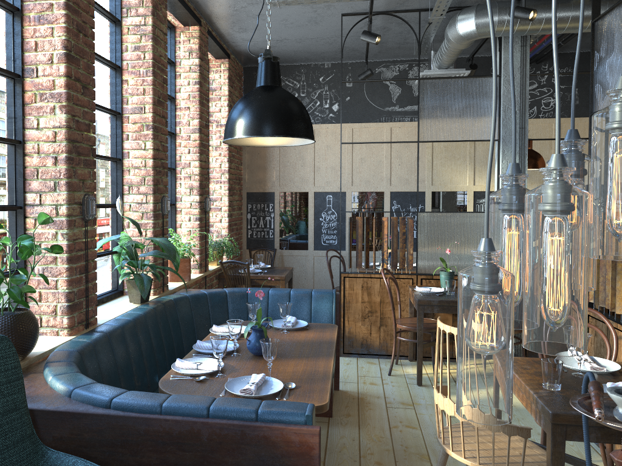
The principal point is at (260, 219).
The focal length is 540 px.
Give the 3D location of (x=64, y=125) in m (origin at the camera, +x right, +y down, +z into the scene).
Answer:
(-1.02, -0.49, 2.77)

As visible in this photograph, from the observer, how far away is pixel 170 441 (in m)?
1.83

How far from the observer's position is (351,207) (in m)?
6.91

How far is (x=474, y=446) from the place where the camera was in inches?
93.1

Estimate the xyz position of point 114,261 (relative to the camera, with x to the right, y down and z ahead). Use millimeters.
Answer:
(-1084, 313, 3984)

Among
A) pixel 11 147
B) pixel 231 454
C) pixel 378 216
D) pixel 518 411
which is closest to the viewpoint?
pixel 231 454

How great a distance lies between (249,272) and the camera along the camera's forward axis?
5456mm

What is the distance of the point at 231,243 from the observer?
6.52 meters

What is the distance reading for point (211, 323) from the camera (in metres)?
4.11

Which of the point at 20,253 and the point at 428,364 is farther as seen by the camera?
the point at 428,364

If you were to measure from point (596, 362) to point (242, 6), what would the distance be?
3.96m

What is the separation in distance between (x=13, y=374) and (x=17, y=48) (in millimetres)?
1780

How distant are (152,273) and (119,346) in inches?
42.5

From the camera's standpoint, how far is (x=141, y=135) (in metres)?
3.97

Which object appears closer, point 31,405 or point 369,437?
point 31,405

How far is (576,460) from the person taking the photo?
8.07ft

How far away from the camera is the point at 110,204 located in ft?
12.6

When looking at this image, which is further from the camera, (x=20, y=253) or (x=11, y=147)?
(x=11, y=147)

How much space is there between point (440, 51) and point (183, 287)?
3413mm

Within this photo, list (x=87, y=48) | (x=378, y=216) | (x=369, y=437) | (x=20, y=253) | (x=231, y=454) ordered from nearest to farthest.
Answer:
1. (x=231, y=454)
2. (x=20, y=253)
3. (x=87, y=48)
4. (x=369, y=437)
5. (x=378, y=216)

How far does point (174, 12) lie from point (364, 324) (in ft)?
11.1

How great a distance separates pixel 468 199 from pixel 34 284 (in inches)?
213

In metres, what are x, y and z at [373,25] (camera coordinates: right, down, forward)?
(1.15, -1.98, 5.48)
